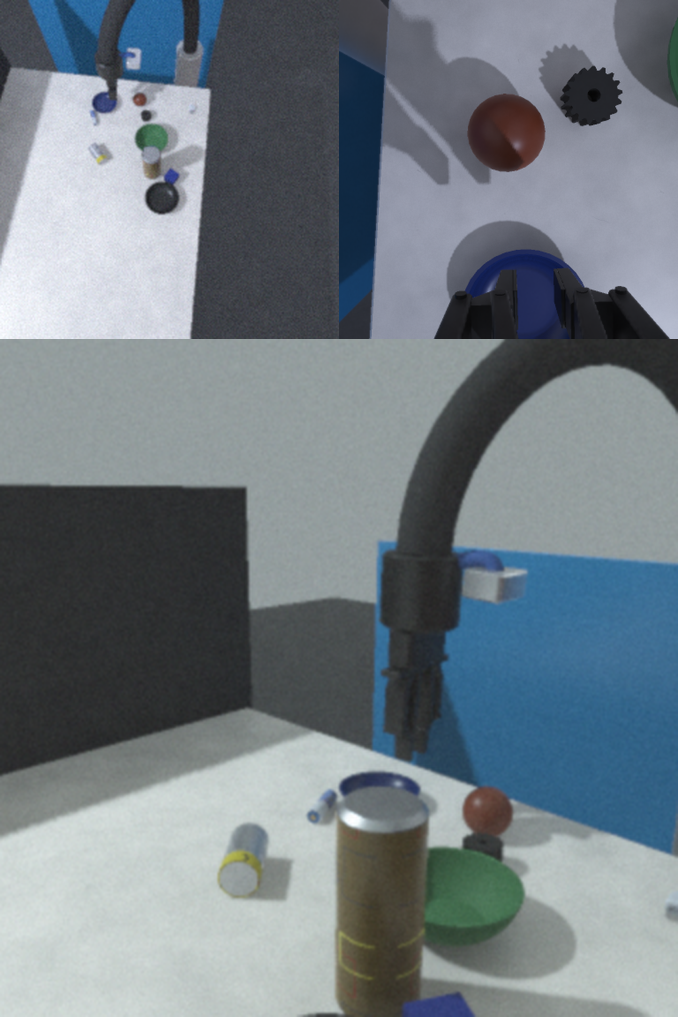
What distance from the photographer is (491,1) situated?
0.687 feet

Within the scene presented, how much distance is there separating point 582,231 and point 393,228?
129 mm

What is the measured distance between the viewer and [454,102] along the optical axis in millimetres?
215

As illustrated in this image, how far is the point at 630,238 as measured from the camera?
8.64 inches

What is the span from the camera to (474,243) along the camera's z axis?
0.726 ft

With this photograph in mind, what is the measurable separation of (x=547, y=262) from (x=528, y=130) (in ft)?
0.30

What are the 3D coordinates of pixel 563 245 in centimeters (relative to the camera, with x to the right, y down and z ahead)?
(3.8, 5.2, 22.0)

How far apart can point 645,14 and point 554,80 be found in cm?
7.2

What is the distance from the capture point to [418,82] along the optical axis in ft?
0.70

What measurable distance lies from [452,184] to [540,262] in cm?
7.8

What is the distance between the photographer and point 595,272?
221mm

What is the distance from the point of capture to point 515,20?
210mm

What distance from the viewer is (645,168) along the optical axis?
8.50 inches

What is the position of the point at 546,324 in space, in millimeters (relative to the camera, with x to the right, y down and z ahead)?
(26, 106, 220)

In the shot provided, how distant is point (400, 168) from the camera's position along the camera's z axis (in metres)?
0.22

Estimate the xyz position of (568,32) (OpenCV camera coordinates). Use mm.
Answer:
(40, -90, 210)

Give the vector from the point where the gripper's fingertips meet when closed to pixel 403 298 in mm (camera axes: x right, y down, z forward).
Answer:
(-86, 32, 67)

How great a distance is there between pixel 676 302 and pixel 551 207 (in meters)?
0.11

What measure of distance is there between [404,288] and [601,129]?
0.567 ft
